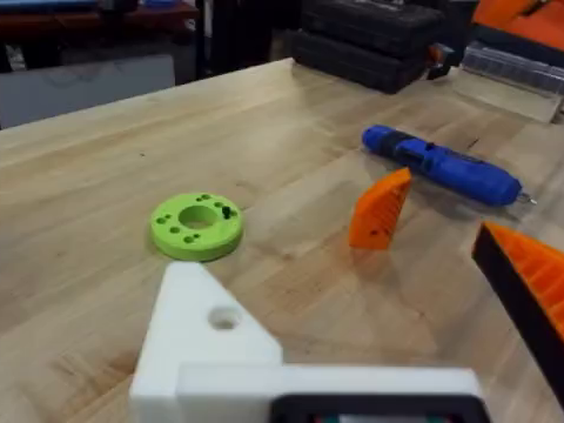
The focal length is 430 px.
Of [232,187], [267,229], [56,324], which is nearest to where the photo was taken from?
[56,324]

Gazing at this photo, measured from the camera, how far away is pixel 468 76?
811 millimetres

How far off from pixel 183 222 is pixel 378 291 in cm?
20.0

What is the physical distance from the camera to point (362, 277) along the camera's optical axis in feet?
1.326

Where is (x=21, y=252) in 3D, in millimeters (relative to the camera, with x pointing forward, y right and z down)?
(384, -234, 37)

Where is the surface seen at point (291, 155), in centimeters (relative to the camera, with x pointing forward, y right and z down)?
(57.4, 1.4, -7.5)

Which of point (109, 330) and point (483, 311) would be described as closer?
point (109, 330)

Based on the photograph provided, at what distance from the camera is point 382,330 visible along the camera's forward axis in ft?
1.170

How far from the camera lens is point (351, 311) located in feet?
1.208

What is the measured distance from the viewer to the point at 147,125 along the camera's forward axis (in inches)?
23.52

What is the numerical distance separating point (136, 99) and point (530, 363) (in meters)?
0.610

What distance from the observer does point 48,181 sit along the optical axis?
0.472 m

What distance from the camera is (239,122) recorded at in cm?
63.4

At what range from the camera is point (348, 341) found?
344 mm

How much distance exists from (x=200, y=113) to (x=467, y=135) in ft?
1.384

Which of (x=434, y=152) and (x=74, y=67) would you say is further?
(x=74, y=67)

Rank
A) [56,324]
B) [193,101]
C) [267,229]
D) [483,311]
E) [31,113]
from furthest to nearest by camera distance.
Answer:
[31,113], [193,101], [267,229], [483,311], [56,324]

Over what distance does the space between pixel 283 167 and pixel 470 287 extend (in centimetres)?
25.9

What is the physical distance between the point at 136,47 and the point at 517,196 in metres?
1.440

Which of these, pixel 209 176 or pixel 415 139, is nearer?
pixel 209 176

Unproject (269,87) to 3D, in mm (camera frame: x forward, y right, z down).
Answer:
(756, -22, -218)

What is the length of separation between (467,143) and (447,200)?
0.599ft

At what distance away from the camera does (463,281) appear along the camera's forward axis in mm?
415
